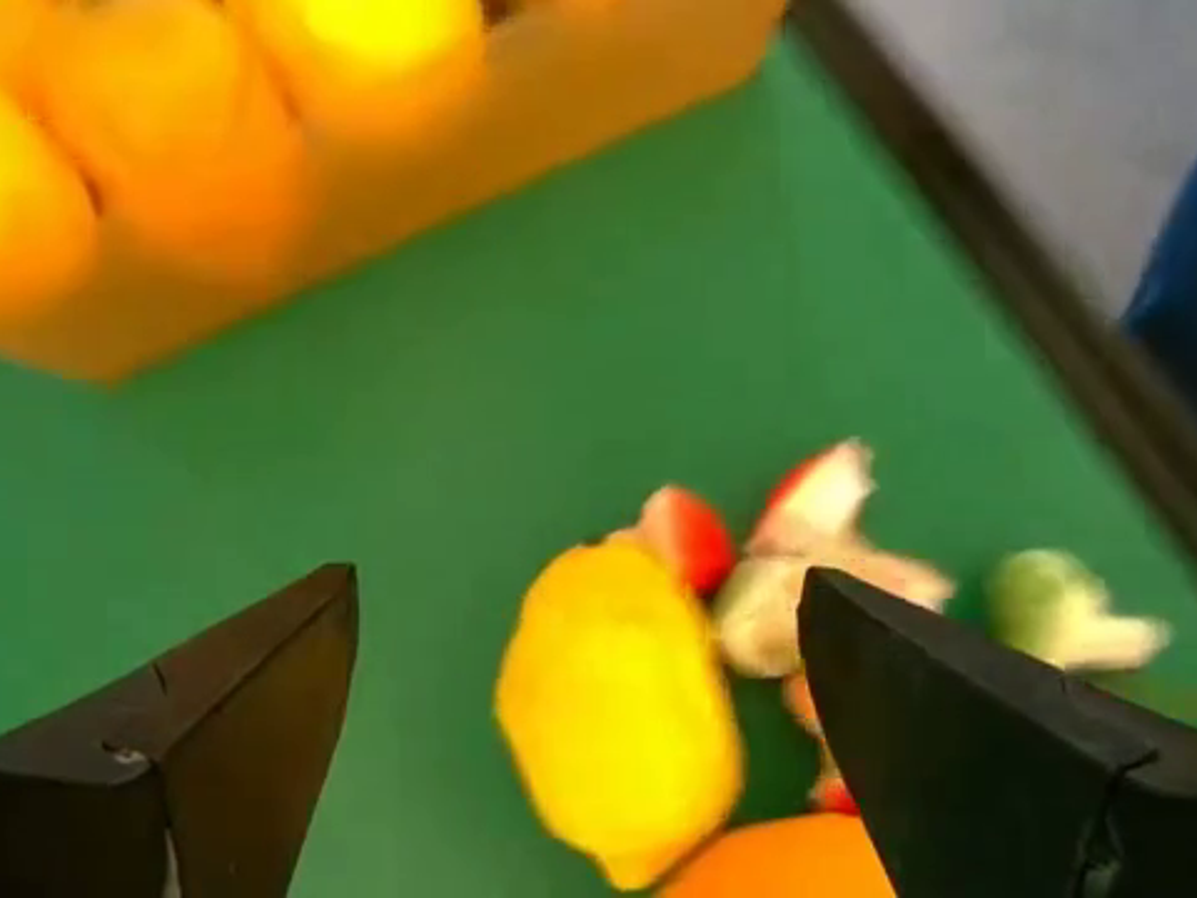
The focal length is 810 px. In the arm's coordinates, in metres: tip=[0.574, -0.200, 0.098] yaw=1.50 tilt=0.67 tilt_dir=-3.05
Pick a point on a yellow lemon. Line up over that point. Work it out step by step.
Yellow lemon: at (619, 712)
Where the gripper would land: (600, 636)
Gap right in the image ≈ 0.004 m
Gap up in the image ≈ -0.015 m
Image right, in the arm's axes = (cos(yaw), sin(yaw)) = (cos(1.50), sin(1.50)) = (0.071, 0.997)
Image up, in the arm's axes = (-sin(yaw), cos(yaw)) = (-0.997, 0.071)
Move = gap right × image right + gap up × image up = 0.004 × (0.071, 0.997) + (-0.015) × (-0.997, 0.071) = (0.015, 0.003) m
Goal = tip + move = (0.574, -0.200) + (0.015, 0.003) = (0.589, -0.197) m
Distance to move = √(0.015² + 0.003²) = 0.015 m
Already lined up (within 0.02 m)? 0.015 < 0.02, so yes
